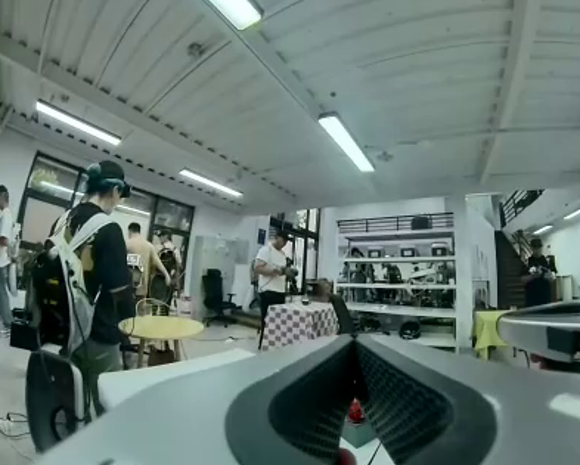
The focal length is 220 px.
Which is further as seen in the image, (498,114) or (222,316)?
(222,316)

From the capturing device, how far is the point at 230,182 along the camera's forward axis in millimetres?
4615

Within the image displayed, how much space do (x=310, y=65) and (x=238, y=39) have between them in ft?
2.353

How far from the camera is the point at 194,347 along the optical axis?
124.18 inches

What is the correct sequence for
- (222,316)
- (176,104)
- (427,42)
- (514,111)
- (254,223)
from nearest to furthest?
(427,42), (514,111), (176,104), (222,316), (254,223)

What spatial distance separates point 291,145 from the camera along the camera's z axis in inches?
123.35

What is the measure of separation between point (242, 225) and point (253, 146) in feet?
10.287

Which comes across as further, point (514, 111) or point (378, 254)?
point (378, 254)

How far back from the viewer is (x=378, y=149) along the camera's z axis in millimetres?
2866

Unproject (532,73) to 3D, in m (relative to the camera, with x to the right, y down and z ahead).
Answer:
(2.006, -1.490, 0.942)

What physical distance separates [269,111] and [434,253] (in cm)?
307.6

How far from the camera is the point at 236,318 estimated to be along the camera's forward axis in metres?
5.090

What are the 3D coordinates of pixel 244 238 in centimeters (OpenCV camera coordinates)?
(-122.5, 15.7, 615.0)

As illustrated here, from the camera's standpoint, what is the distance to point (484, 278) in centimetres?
450.9

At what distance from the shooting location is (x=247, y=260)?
6090mm

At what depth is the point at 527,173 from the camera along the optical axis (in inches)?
92.27

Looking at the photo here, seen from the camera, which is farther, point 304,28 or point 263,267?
point 263,267

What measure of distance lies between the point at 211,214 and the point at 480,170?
5.747 meters

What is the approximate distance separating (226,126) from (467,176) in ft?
12.907

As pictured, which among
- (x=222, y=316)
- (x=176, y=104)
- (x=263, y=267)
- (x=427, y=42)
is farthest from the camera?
(x=222, y=316)

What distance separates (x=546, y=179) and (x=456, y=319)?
121.47 inches

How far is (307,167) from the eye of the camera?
3757 mm

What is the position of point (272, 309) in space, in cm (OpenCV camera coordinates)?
(-23.5, 91.8, 267.9)
